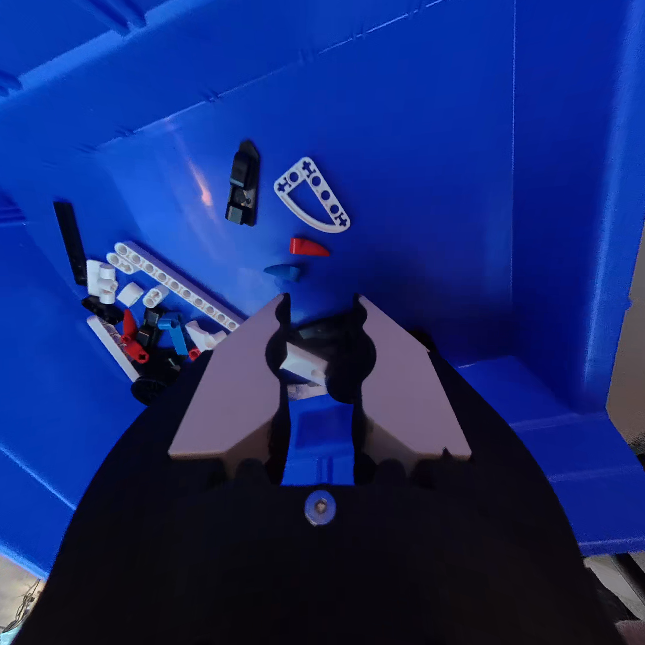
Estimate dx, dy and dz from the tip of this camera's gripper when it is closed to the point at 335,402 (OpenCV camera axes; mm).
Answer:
(9, 72, 41)

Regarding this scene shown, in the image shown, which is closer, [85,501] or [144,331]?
[85,501]

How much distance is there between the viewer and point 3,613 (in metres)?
2.229

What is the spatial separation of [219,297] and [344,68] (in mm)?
133

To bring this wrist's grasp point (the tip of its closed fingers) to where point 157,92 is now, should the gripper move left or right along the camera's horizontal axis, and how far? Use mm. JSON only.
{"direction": "left", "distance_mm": 67}

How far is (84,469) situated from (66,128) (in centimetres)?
17.7

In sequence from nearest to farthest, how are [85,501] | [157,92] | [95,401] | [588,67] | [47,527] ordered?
[85,501] < [588,67] < [157,92] < [47,527] < [95,401]

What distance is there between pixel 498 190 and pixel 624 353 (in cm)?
14.8

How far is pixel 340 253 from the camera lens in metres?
0.155

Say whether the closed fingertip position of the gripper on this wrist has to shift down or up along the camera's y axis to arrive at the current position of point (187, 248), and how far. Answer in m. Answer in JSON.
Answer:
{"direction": "up", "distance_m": 0.029}

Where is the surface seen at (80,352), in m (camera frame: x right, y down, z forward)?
(-0.152, 0.019, 0.170)

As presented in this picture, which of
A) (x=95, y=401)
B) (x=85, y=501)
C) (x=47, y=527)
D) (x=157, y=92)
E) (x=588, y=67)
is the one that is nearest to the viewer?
(x=85, y=501)

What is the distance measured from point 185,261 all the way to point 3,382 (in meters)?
0.105

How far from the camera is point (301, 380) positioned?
0.198 metres

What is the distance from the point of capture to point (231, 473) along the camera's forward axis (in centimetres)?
6.5

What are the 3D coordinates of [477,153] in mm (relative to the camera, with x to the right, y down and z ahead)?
(74, -81, 130)

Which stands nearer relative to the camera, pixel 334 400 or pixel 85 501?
pixel 85 501

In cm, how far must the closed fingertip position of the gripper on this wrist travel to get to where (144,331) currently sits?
12.1

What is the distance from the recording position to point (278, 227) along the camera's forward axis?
15.0 centimetres

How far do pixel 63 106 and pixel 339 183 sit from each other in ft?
0.366

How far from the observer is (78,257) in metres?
0.160

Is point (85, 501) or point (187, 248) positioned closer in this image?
point (85, 501)

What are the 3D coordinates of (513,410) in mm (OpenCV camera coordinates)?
(107, 49, 152)

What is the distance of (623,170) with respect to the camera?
0.090 meters

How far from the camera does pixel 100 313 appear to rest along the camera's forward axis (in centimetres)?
17.1

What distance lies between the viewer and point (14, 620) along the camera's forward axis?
7.116 ft

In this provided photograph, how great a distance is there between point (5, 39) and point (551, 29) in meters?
0.169
